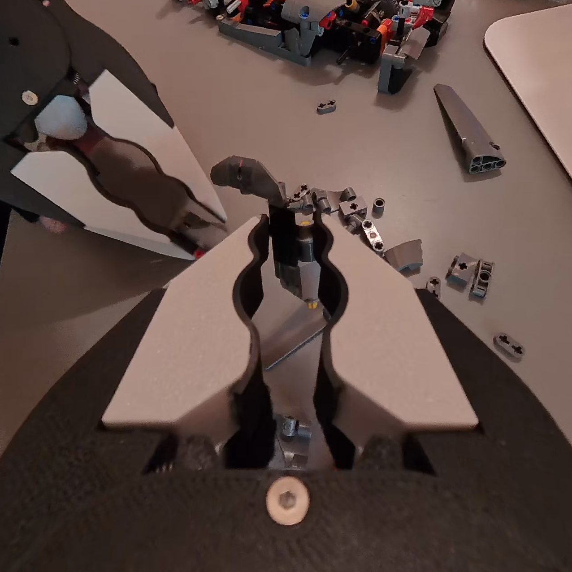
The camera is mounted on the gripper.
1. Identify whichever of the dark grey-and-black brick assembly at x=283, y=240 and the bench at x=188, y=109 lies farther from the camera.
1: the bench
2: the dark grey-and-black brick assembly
1
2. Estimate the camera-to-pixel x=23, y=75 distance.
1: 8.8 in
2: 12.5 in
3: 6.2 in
3
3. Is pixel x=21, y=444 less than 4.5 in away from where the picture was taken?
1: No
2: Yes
2
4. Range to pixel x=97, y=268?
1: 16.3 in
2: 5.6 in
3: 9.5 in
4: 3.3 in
3
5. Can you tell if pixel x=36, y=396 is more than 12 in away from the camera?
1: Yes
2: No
2
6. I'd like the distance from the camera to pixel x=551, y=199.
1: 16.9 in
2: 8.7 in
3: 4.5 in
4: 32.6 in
2
